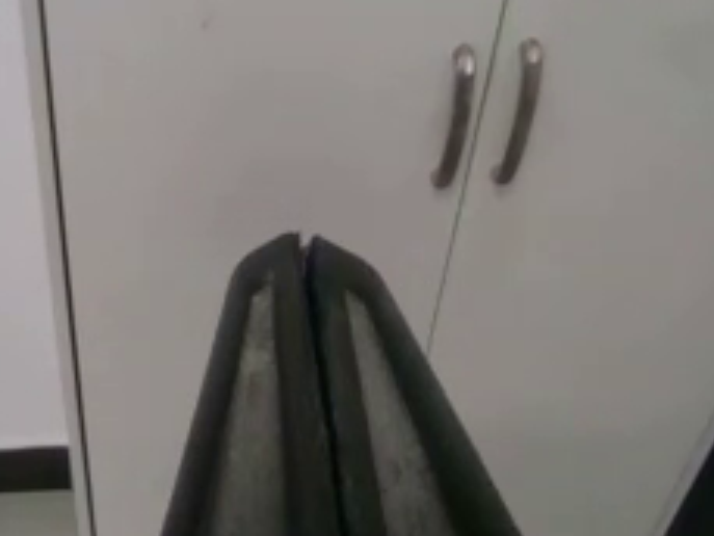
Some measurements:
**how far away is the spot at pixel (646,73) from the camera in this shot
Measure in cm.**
58.6 cm or so.

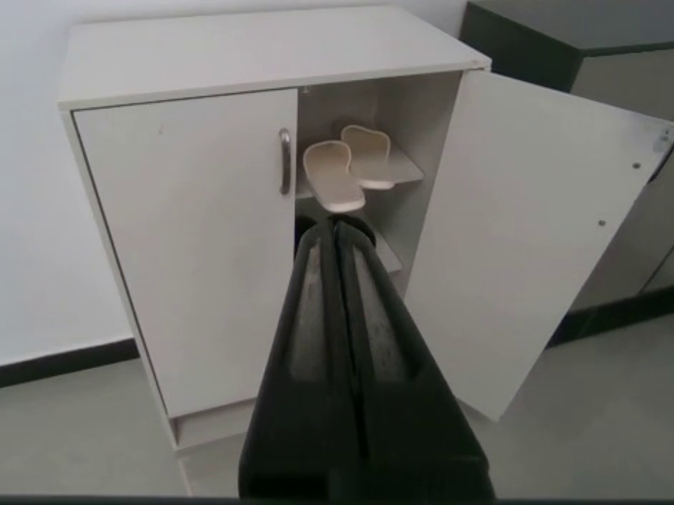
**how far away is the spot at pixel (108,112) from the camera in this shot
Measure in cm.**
43.6 cm or so.

